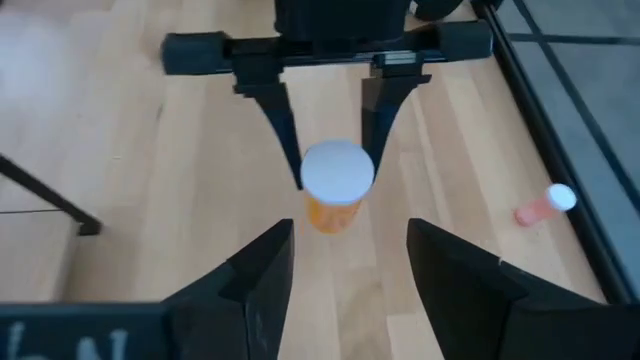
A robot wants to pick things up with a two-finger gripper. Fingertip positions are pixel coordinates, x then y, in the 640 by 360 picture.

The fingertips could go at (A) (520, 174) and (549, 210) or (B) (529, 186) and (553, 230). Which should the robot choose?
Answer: B

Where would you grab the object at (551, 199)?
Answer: [[526, 188], [556, 226]]

